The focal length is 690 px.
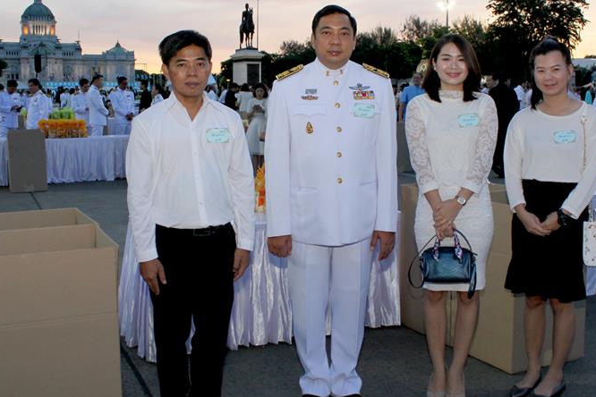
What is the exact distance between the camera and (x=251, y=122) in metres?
11.0

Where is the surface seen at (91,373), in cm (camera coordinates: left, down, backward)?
(80, 68, -271)

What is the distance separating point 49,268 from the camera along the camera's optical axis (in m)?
2.57

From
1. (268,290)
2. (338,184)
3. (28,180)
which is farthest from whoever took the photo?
(28,180)

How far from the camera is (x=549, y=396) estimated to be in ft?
11.0

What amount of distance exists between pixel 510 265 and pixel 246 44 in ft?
87.7

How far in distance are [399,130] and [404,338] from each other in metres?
9.90

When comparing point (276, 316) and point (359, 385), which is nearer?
point (359, 385)

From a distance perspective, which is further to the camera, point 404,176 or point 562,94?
point 404,176

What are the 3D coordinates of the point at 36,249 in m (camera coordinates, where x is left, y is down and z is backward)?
(1.15, 0.23, -3.07)

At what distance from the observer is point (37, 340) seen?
2.60 meters

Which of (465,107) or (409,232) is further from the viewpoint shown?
(409,232)

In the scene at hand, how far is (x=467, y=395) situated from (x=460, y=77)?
1603 millimetres

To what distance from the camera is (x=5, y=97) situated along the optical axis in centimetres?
1447

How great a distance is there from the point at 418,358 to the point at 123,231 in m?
4.65

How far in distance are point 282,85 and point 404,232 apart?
5.76 ft

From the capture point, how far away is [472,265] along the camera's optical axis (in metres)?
3.14

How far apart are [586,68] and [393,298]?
4296 cm

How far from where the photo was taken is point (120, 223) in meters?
8.27

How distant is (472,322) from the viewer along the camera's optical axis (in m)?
3.33

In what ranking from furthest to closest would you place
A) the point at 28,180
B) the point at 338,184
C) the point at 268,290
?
the point at 28,180
the point at 268,290
the point at 338,184

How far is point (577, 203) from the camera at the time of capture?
10.4 ft

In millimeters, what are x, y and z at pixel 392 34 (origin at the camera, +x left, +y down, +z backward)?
(-9380, -16318, -67295)
